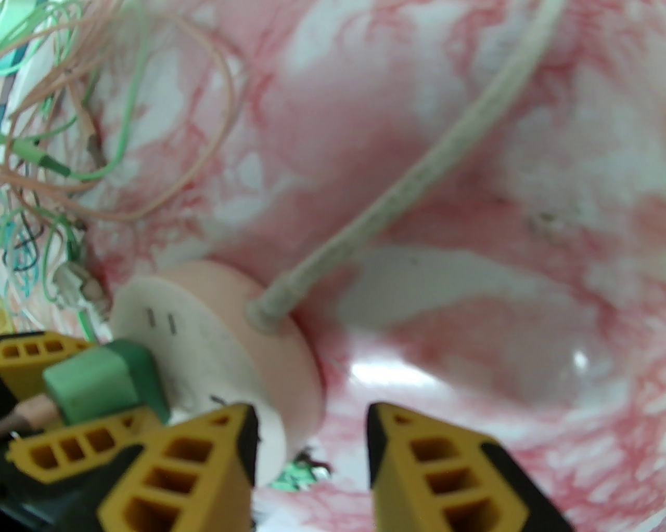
| the socket @ column 219, row 333 z distance from camera (centimeters) | 10.4 |
| estimated 3D distance, the plug @ column 99, row 385 to the socket @ column 219, row 333 (centimeters) | 5.3 |
| the plug @ column 99, row 385 depth estimate (centimeters) | 10.0 |
| the spot at column 214, row 453 depth from viewpoint (centimeters) | 6.2 |
| depth to the spot at column 500, row 381 (centimeters) | 9.3 |
| the spot at column 373, row 208 depth from viewpoint (centimeters) | 9.9 |
